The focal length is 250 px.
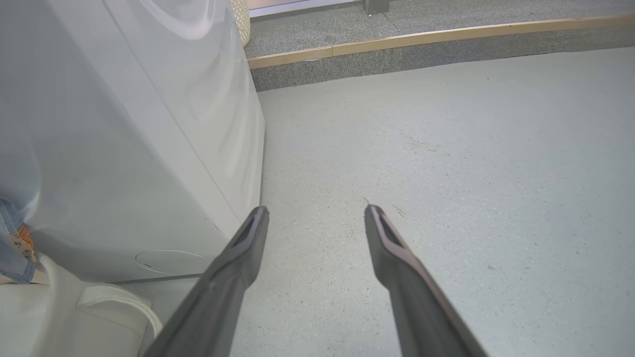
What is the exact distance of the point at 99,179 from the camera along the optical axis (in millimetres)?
218

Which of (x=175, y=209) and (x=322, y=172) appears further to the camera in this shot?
(x=322, y=172)

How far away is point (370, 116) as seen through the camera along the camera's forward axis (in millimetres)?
708

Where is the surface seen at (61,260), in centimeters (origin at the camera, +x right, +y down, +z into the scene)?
(-36.5, 12.0, 33.4)

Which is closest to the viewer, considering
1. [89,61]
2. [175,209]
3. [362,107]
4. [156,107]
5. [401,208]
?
[89,61]

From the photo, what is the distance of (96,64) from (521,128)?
82.9 centimetres

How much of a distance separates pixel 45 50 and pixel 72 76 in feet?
0.059

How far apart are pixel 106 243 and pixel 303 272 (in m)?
0.296

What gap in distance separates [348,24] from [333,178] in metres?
0.624

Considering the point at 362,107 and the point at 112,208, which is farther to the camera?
the point at 362,107

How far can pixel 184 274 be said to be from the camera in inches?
16.49

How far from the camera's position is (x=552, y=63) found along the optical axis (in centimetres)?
80.2

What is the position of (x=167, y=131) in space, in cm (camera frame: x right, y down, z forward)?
(-13.7, -4.3, 22.6)

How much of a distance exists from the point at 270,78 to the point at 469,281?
0.765 meters

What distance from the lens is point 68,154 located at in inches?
7.58

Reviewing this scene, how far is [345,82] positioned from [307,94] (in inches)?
5.55

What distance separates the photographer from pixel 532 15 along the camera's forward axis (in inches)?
31.35

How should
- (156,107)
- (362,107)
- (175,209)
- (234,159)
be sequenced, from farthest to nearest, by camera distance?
(362,107) → (234,159) → (175,209) → (156,107)

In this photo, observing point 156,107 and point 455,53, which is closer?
point 156,107

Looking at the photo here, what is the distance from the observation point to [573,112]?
0.635 m

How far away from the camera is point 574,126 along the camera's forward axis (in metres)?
0.603

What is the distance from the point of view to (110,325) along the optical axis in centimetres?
30.7

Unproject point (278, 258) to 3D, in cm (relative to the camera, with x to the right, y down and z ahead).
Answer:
(-7.0, 15.4, 46.4)
